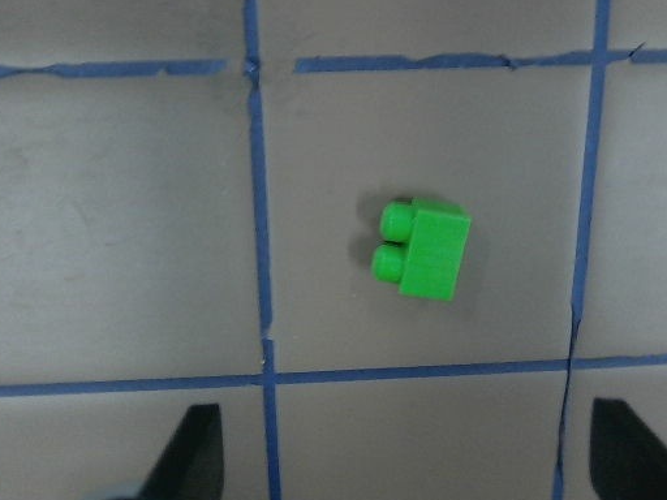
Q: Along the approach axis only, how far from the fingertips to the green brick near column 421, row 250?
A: Close to 25.5 cm.
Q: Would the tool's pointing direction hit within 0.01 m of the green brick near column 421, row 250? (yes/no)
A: no
